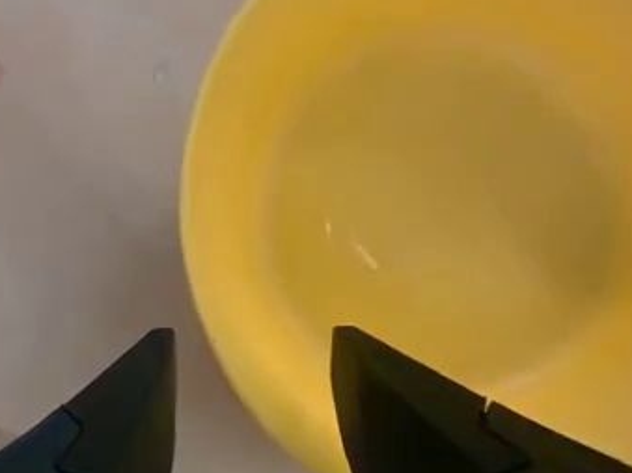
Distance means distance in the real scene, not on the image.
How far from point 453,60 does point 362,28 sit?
1.01 inches

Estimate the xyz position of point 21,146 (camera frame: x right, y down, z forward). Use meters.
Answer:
(-0.076, -0.024, 0.146)

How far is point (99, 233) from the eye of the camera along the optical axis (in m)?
0.148

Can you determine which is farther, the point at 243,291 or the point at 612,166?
the point at 612,166

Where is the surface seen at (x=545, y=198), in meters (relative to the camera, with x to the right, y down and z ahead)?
(0.055, -0.009, 0.160)

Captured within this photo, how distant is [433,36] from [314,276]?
6.4cm

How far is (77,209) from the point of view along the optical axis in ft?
0.485

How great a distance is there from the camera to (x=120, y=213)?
0.489 feet

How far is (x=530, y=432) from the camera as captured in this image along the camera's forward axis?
0.075m

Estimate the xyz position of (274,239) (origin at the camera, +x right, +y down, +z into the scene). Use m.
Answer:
(-0.011, 0.001, 0.150)

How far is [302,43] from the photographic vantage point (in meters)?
0.135

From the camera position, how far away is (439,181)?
0.514ft

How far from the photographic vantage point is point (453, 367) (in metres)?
0.158

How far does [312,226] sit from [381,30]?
0.048m

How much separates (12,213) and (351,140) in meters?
0.088

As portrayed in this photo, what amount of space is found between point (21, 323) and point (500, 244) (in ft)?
0.403

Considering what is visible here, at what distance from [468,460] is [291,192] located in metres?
0.093

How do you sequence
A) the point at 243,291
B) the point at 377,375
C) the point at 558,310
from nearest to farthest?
1. the point at 377,375
2. the point at 243,291
3. the point at 558,310

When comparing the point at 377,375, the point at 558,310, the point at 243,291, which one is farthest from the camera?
the point at 558,310

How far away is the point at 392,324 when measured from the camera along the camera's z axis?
15.6cm

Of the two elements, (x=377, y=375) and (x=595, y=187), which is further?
(x=595, y=187)

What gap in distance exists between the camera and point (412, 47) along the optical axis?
15.3 cm

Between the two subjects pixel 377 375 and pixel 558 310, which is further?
pixel 558 310
